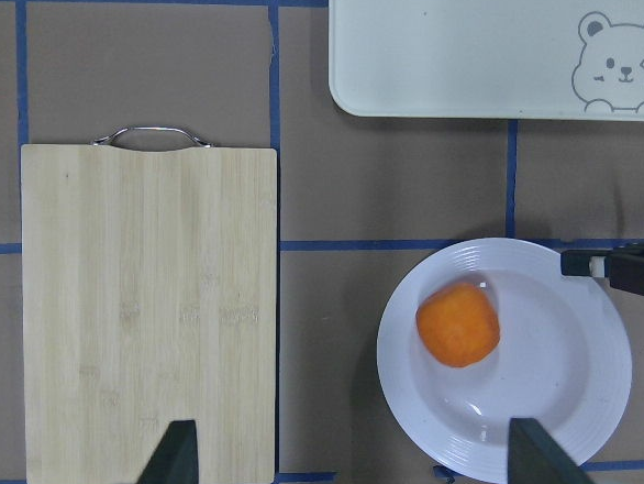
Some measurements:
Does the TCP fall short of the orange near x=457, y=319 after 70 cm along its heading? (yes/no) -> no
Estimate how much forward motion is left before the fingertips come level with the white round plate near x=558, y=369. -> about 35.8 cm
Would lining up on the white round plate near x=558, y=369 mean heading right? (yes/no) -> yes
What's the horizontal offset of the orange near x=457, y=319 from the tool tip in this view? -> right: 12.9 cm
